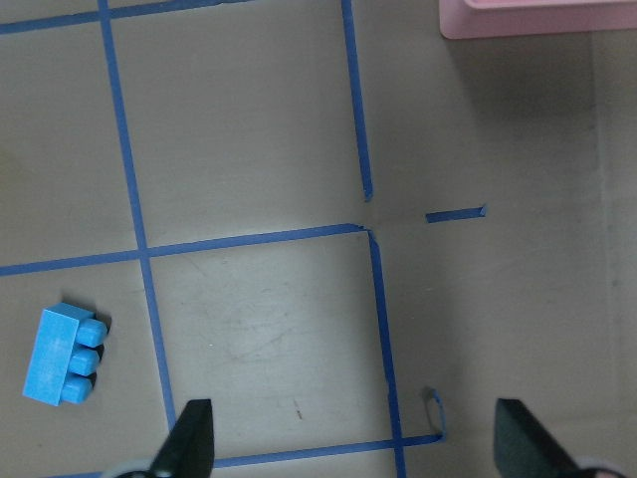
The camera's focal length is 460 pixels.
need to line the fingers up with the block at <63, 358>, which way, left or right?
left
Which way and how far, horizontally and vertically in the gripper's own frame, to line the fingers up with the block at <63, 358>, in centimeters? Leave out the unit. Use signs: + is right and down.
[-27.6, 9.6]
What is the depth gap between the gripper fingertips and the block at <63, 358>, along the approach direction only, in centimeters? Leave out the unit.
29.6
